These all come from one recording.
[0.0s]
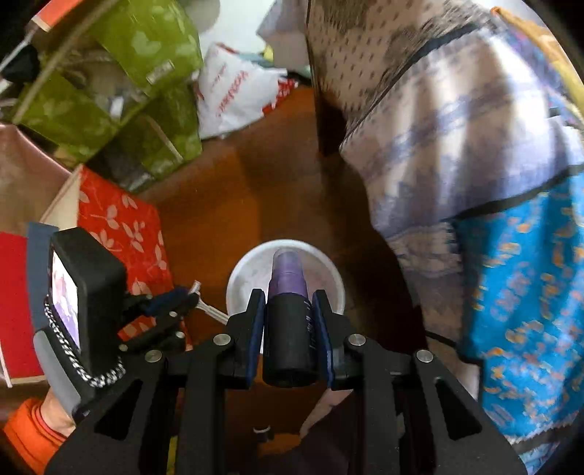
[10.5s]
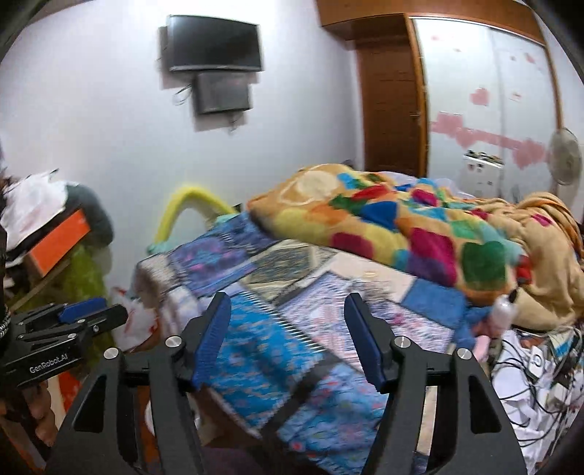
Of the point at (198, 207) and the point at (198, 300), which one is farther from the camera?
point at (198, 207)

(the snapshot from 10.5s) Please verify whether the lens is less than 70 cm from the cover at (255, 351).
yes

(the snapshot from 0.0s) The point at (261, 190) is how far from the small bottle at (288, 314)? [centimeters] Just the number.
54.1

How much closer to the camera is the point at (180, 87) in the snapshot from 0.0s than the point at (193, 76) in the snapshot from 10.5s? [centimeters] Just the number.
52.9

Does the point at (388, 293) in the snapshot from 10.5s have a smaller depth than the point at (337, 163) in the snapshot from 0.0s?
yes

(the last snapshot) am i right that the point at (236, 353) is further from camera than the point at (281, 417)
yes

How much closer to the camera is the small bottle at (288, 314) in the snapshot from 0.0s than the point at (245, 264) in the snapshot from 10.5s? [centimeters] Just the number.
50.7

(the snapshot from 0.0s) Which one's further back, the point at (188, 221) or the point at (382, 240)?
point at (188, 221)

